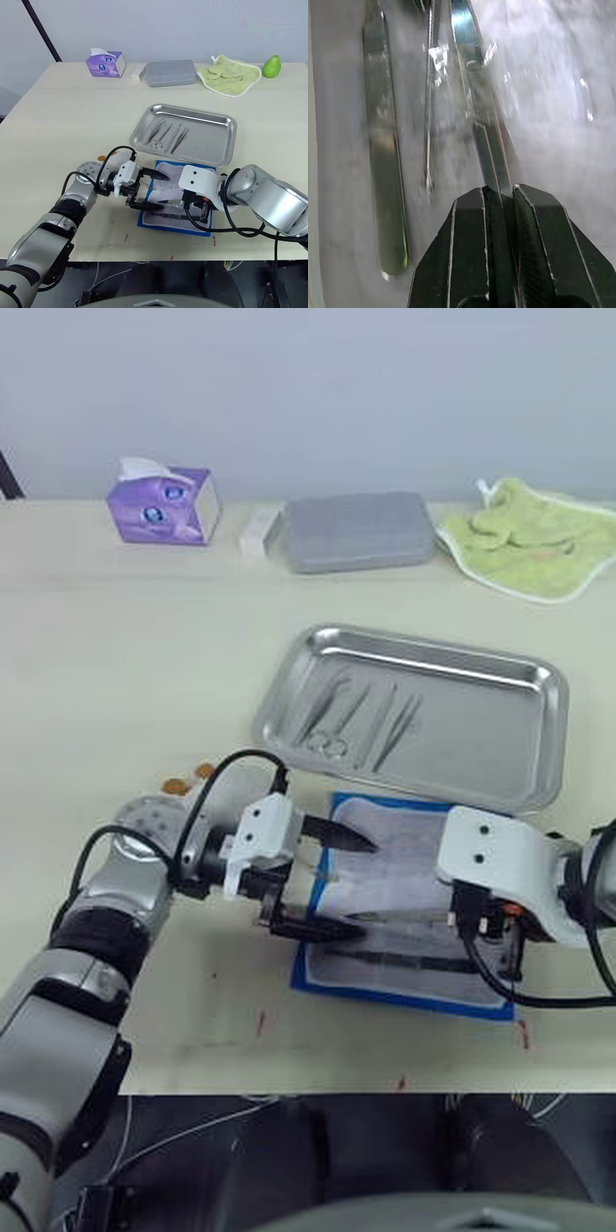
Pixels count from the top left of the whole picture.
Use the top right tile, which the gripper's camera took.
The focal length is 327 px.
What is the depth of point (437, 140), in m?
0.111
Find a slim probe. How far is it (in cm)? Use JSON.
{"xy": [430, 86], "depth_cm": 11.2}
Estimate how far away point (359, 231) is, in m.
0.107
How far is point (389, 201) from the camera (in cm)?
10.7
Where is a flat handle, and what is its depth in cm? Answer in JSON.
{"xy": [385, 187], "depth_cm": 10.8}
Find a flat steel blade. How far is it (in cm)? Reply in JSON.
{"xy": [477, 127], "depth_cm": 10.9}
